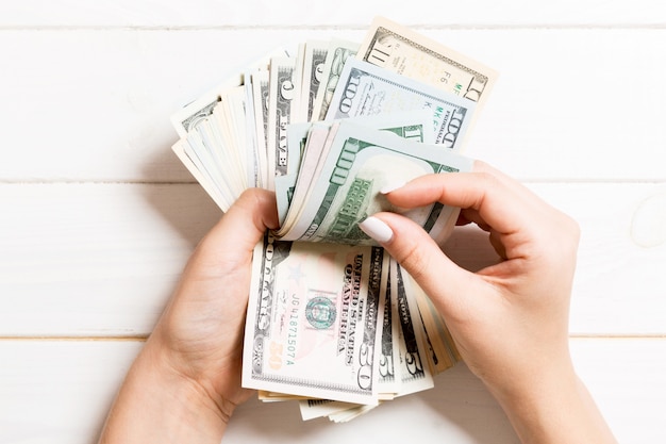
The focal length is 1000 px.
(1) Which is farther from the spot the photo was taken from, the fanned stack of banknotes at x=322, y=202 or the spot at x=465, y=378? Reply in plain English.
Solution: Ranking the fanned stack of banknotes at x=322, y=202 and the spot at x=465, y=378 by depth, the farther comes out as the spot at x=465, y=378.
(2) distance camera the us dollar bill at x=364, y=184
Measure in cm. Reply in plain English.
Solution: The range from the camera to the us dollar bill at x=364, y=184 is 47.4 cm.
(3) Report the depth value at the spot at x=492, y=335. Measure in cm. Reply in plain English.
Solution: From where the picture was taken, the spot at x=492, y=335 is about 48.2 cm away.
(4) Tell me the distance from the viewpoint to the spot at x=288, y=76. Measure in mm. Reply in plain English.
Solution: Looking through the camera, the spot at x=288, y=76 is about 506 mm away.
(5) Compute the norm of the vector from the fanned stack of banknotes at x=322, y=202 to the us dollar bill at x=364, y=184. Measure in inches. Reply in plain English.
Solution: The distance of the fanned stack of banknotes at x=322, y=202 from the us dollar bill at x=364, y=184 is about 0.8 in.
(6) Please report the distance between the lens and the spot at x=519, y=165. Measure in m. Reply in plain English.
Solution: The z-distance from the camera to the spot at x=519, y=165 is 0.549 m.
